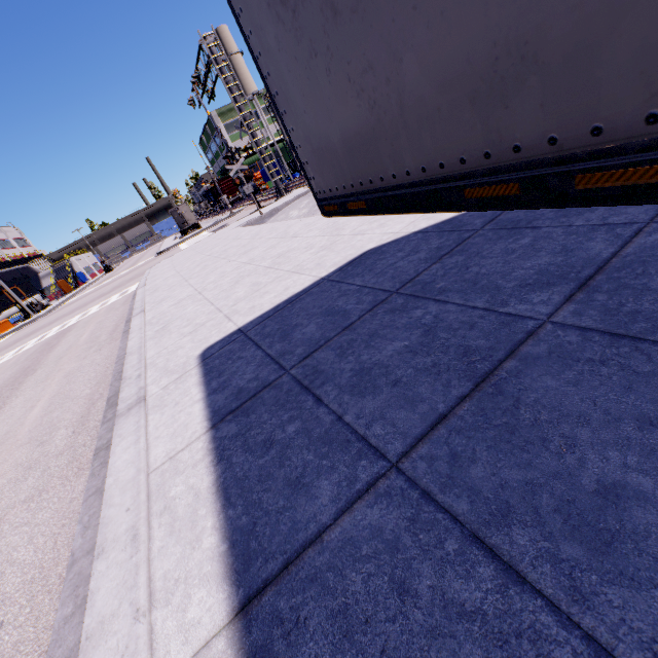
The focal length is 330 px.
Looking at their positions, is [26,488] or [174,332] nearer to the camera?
[26,488]

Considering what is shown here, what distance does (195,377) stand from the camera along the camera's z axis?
11.3 feet

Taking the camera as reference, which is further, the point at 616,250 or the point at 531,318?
the point at 616,250

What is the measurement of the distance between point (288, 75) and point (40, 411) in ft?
22.3

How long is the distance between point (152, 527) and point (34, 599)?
3.94 ft

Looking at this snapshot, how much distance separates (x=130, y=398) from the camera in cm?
369

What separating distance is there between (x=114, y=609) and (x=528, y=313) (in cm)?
273

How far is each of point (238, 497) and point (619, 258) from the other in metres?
2.78

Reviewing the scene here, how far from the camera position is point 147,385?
3871mm

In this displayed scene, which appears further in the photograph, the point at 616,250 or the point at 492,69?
the point at 616,250

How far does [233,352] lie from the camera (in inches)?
141

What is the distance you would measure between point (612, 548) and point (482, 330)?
1.29 metres

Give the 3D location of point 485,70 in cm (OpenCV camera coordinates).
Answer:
(50, -82, 104)

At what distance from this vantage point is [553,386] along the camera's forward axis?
5.14 feet

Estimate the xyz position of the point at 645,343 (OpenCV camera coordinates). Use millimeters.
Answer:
(1485, 70, 1545)

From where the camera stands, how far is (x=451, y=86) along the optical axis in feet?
3.84

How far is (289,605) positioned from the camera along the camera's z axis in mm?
1271

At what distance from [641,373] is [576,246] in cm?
139

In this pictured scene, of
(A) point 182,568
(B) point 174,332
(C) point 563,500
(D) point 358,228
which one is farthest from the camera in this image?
(D) point 358,228

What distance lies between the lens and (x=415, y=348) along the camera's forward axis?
7.43ft

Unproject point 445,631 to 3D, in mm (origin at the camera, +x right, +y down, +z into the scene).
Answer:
(362, 938, 1020)

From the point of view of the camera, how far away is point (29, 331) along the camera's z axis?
76.5ft

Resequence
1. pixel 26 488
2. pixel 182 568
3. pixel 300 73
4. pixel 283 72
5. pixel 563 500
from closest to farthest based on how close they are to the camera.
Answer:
pixel 563 500 → pixel 182 568 → pixel 300 73 → pixel 283 72 → pixel 26 488
